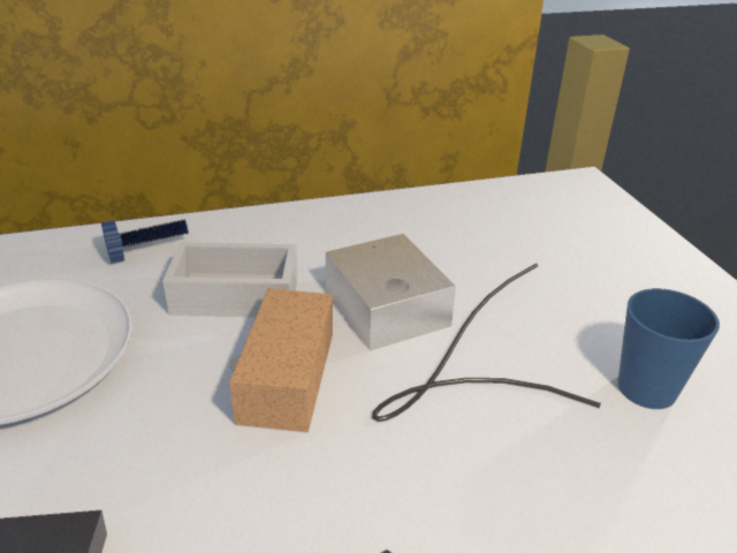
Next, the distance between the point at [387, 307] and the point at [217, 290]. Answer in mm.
179
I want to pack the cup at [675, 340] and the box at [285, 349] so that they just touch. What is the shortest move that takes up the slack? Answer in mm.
268
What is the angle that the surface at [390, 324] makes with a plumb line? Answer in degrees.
0
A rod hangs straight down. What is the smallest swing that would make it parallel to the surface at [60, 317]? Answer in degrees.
90
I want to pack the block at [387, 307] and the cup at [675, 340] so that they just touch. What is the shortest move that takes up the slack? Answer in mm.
162
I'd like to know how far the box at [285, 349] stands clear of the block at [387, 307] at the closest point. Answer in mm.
23
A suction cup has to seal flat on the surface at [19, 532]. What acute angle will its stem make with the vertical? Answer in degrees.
9
